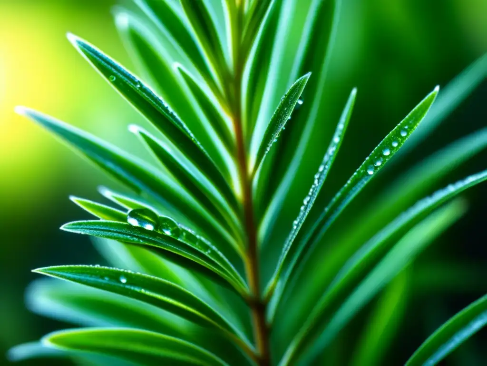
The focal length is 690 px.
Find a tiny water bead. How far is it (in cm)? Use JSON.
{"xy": [142, 218], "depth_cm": 8.3}
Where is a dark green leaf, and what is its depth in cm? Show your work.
Position in the image: (164, 243)
Edges: (62, 226), (243, 281)
Apparent span = sqrt((243 - 62)**2 + (281 - 226)**2) = 189 px
True span ~ 2.2 cm
Depth = focal length * true span / apparent span = 690 * 2.2 / 189 = 8.0 cm
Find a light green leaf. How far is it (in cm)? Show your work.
Position in the image: (310, 200)
Edges: (269, 315), (355, 88)
Apparent span = sqrt((355 - 269)**2 + (315 - 88)**2) = 243 px
True span ~ 3.0 cm
Depth = focal length * true span / apparent span = 690 * 3.0 / 243 = 8.5 cm
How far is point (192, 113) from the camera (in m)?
0.10
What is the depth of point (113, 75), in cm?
8.3
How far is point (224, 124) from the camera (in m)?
0.09
